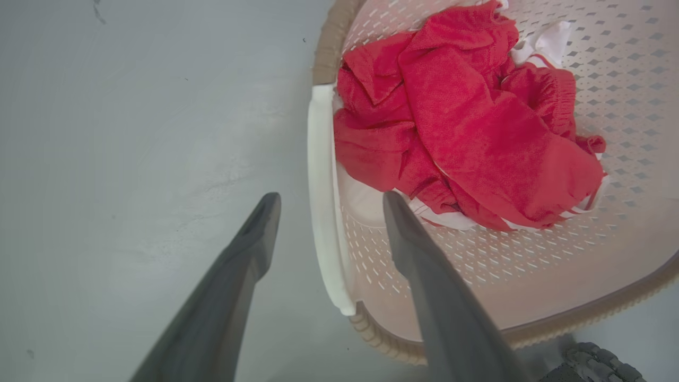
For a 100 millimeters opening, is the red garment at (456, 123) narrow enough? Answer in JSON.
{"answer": false}
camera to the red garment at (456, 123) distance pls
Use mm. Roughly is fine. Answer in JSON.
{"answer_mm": 243}
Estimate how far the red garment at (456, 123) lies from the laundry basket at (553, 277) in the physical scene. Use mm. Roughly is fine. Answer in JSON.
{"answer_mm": 165}
